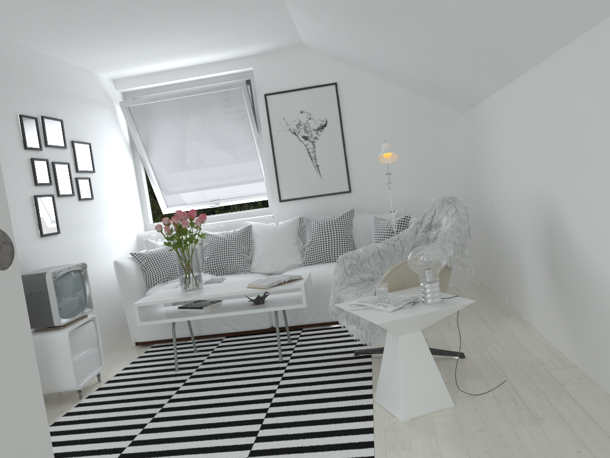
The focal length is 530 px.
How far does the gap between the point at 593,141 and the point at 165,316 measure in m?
2.87

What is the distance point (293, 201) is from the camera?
17.3ft

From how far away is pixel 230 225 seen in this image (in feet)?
17.6

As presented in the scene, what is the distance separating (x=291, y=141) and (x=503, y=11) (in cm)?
303

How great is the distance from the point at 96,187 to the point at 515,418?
387cm

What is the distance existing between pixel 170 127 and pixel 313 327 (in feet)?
8.47

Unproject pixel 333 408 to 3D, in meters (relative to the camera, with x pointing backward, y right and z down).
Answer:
(-2.72, 0.15, 0.92)

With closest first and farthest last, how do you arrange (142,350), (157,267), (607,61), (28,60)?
(607,61), (28,60), (142,350), (157,267)

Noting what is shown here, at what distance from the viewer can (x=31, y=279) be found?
3286 millimetres

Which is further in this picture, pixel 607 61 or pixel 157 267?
pixel 157 267

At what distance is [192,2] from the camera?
11.7 feet

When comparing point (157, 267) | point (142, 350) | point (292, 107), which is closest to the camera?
point (142, 350)

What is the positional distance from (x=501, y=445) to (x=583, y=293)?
933mm

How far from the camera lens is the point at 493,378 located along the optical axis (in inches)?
111

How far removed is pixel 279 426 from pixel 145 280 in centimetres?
248

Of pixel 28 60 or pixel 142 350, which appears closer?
pixel 28 60

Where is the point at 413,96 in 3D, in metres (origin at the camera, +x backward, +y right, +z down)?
(-5.04, 1.03, -1.26)

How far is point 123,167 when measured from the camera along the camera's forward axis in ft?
17.4

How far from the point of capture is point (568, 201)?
2.66 metres

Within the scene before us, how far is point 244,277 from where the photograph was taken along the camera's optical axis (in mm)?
4569

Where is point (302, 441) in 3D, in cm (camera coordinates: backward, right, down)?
(-242, -1, 97)

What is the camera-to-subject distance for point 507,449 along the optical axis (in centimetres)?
211
